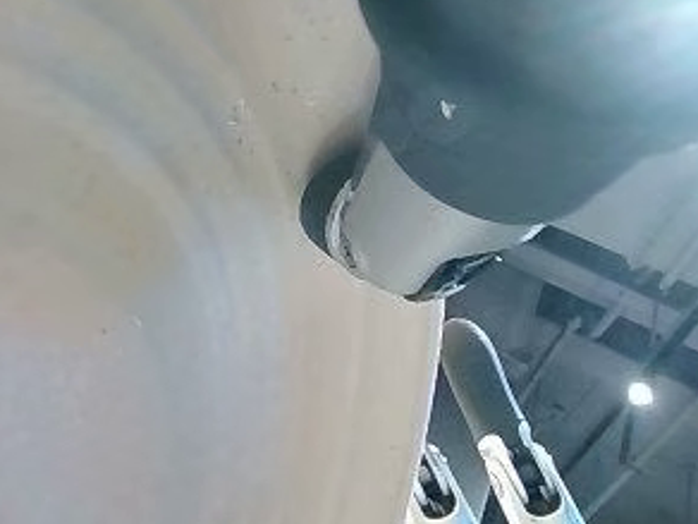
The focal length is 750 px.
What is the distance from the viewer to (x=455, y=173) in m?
0.097

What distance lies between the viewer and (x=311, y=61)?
12.9cm

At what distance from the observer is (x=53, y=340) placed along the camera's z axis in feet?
0.395

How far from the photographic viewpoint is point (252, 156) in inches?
5.25

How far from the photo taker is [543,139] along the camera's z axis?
0.282 feet

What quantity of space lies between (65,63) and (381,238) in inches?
2.22

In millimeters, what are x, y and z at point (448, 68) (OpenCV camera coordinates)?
(10, -21, 81)

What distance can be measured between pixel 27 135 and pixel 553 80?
7.7cm

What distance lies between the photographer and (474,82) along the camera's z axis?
0.081 m

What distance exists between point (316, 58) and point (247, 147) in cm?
2.0

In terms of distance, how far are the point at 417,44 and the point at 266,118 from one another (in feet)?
0.182

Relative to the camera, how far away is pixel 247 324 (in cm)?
14.5

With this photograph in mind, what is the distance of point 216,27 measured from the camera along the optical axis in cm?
11.9

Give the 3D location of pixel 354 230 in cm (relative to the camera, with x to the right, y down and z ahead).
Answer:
(0.1, -0.5, 12.5)

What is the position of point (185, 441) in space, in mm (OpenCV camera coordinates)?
(-31, 34, 141)

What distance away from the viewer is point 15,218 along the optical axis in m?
0.112
